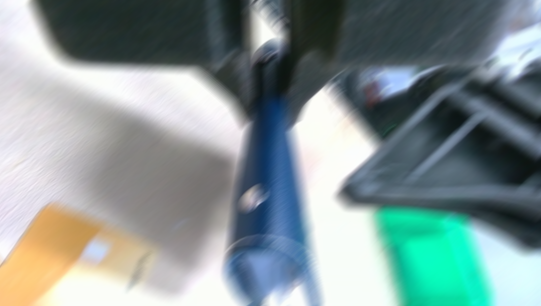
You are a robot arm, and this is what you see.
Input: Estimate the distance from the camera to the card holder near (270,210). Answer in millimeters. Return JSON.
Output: {"result_mm": 75}
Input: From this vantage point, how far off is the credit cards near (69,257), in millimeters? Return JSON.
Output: {"result_mm": 111}
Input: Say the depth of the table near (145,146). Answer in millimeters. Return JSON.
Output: {"result_mm": 149}
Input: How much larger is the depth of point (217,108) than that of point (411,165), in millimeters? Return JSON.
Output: {"result_mm": 43}
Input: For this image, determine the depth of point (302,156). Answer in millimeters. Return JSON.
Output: {"result_mm": 264}
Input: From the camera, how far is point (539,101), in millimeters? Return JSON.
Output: {"result_mm": 142}
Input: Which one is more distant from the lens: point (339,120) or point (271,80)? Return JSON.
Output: {"result": "point (339,120)"}
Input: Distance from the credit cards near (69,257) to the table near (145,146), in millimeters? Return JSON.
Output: {"result_mm": 61}
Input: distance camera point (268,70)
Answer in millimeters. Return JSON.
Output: {"result_mm": 98}
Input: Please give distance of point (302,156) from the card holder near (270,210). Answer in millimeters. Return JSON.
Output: {"result_mm": 193}
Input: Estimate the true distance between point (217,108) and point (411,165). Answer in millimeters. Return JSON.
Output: {"result_mm": 130}
